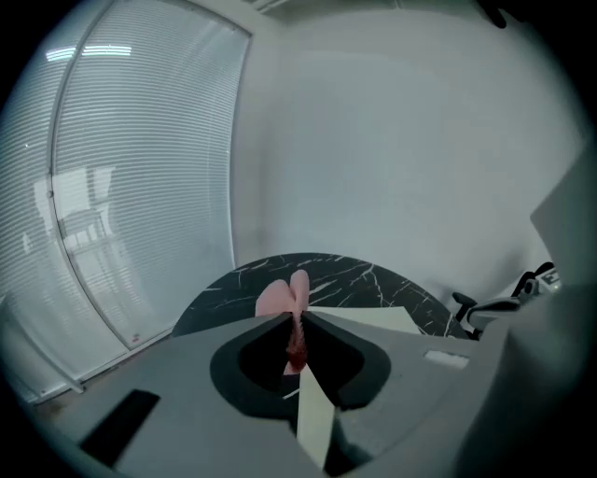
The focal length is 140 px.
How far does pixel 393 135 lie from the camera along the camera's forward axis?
22.82 inches

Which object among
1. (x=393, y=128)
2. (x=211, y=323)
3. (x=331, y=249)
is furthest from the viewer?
(x=331, y=249)

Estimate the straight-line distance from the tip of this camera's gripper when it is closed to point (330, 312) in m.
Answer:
0.20

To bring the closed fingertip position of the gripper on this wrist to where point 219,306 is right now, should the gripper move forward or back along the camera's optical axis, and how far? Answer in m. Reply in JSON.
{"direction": "forward", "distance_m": 0.201}

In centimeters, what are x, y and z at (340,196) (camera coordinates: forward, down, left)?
(84.8, -27.4, -26.3)

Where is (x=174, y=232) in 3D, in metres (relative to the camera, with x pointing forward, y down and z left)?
(0.713, -0.043, 0.772)

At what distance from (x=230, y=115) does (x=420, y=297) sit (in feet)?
4.81

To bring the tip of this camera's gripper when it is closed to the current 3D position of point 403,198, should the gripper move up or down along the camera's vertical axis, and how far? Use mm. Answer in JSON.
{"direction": "up", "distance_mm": 281}

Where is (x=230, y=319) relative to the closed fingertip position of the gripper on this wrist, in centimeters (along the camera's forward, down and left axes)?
(17.2, 13.2, 16.4)

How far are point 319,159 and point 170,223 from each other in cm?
102.9

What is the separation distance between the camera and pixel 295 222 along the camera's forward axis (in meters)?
1.08

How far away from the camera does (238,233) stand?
1143mm

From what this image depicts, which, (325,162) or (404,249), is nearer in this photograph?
(404,249)

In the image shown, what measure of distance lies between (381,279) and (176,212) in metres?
1.13

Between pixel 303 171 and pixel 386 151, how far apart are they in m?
0.54

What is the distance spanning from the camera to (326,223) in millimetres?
942

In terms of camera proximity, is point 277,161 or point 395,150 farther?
point 277,161

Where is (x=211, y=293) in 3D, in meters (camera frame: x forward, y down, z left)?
(0.345, 0.152, 0.245)

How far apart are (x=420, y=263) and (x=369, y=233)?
0.36 m

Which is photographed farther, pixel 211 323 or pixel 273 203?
pixel 273 203

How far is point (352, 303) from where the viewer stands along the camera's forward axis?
0.37m

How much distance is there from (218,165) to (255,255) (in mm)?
864

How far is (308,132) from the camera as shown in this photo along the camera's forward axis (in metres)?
0.83

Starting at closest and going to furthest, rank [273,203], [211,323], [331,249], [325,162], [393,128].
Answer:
[211,323]
[393,128]
[325,162]
[331,249]
[273,203]

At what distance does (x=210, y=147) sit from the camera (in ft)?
2.42

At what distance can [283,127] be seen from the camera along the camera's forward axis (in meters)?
0.91

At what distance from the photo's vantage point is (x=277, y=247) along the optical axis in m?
1.25
